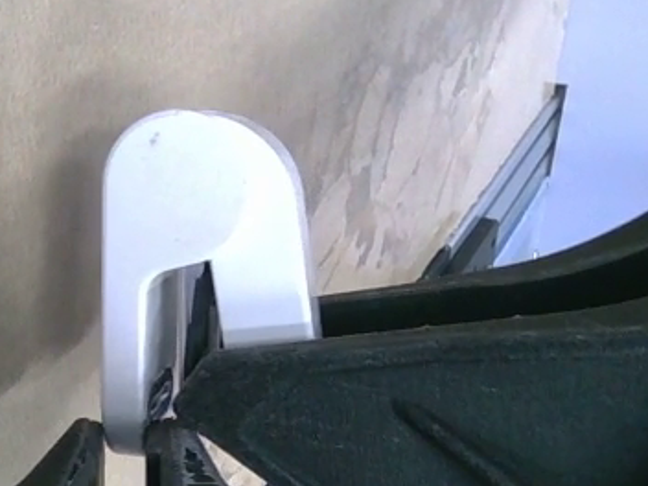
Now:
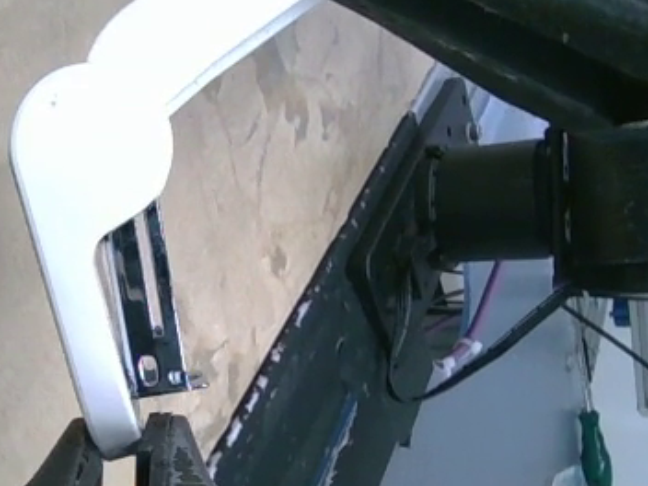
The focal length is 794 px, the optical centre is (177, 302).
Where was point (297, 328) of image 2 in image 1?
hidden
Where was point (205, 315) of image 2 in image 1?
hidden
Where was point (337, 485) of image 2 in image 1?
out of view
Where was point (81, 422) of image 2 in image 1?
on the gripper
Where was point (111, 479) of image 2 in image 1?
on the gripper
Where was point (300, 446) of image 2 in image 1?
out of view
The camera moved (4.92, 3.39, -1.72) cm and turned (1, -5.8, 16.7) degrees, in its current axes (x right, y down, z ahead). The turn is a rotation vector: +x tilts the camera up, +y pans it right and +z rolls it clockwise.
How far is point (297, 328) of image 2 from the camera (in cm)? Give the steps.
Same point in image 1: hidden, so can't triangulate
Depth ~ 32.9 cm
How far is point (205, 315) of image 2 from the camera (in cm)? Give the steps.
Same point in image 1: hidden, so can't triangulate
Depth ~ 27.8 cm
